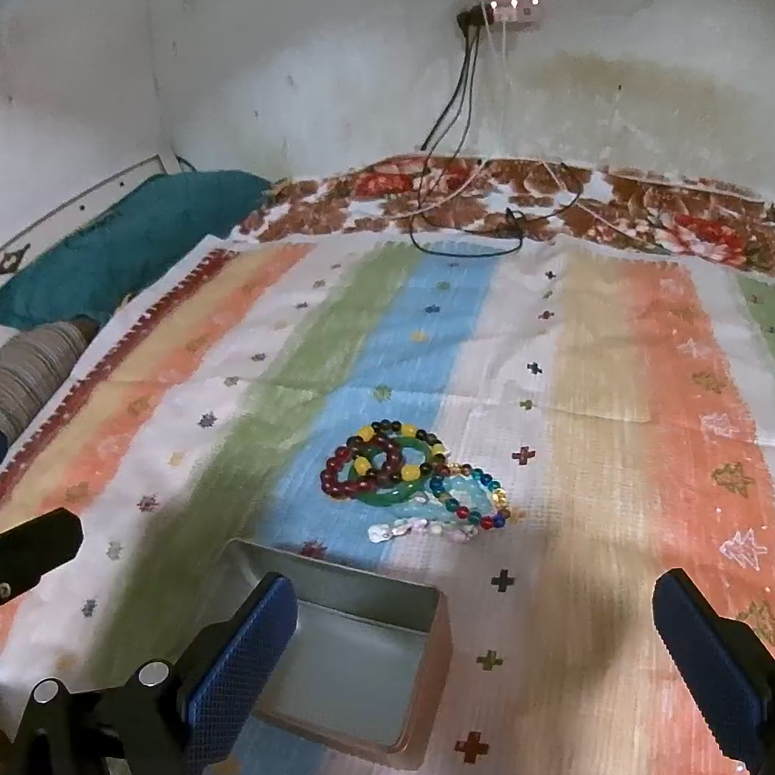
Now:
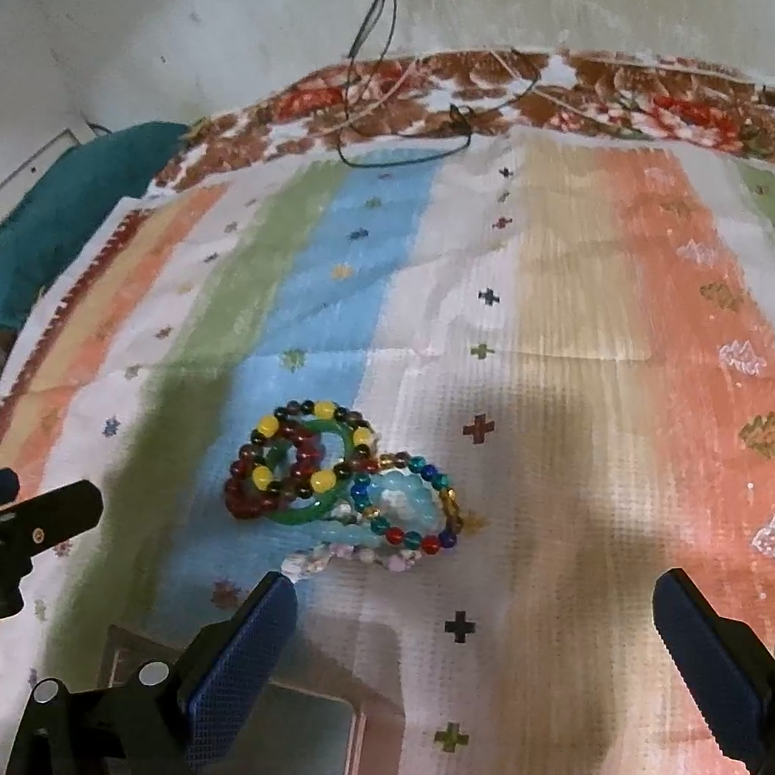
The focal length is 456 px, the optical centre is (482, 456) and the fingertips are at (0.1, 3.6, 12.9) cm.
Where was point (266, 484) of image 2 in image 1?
[365, 470]
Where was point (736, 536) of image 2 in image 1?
[706, 542]
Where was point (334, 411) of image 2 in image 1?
[416, 432]
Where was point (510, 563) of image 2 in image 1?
[542, 541]
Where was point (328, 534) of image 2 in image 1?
[408, 511]
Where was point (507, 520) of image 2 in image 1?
[541, 514]
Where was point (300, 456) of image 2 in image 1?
[390, 457]
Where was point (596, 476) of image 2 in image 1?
[605, 493]
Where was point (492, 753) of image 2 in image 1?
[521, 672]
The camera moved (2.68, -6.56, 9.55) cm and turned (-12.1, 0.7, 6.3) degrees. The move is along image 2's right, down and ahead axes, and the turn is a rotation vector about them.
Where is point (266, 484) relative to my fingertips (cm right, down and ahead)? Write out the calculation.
In image 1: (365, 470)
Lens distortion: large, but it mostly cancels out here
Corrected for the turn = (365, 470) rotated by (12.1, -0.7, -6.3) degrees = (354, 386)
Disparity in y = 386 - 484 = -98 px
Pixels from centre = 386 - 456 = -70 px
Depth = (focal length × move down - pixels from centre × move ahead) / disparity = (456 × (-6.56) - (-70) × 9.55) / (-98) = (-2991.36 - (-668.5)) / (-98) = -2322.86 / (-98) = 23.7 cm
Right of the camera ≈ -12.2 cm
Down from the camera ≈ 1.6 cm
From the fingertips = (right, down, depth) - fingertips = (-12.2, 1.6, 23.7) - (0.1, 3.6, 12.9) = (-12.3, -2.0, 10.8) cm
If I closed now, would that point be between the fingertips? no
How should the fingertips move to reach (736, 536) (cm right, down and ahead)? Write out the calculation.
In image 1: (706, 542)
Lens distortion: large, but it mostly cancels out here
Corrected for the turn = (706, 542) rotated by (12.1, -0.7, -6.3) degrees = (699, 420)
Disparity in y = 420 - 536 = -116 px
Pixels from centre = 420 - 456 = -36 px
Depth = (focal length × move down - pixels from centre × move ahead) / disparity = (456 × (-6.56) - (-36) × 9.55) / (-116) = (-2991.36 - (-343.8)) / (-116) = -2647.56 / (-116) = 22.8 cm
Right of the camera ≈ 14.6 cm
Down from the camera ≈ 4.6 cm
From the fingertips = (right, down, depth) - fingertips = (14.6, 4.6, 22.8) - (0.1, 3.6, 12.9) = (14.5, 1.0, 9.9) cm
If I closed now, would that point be between the fingertips? no
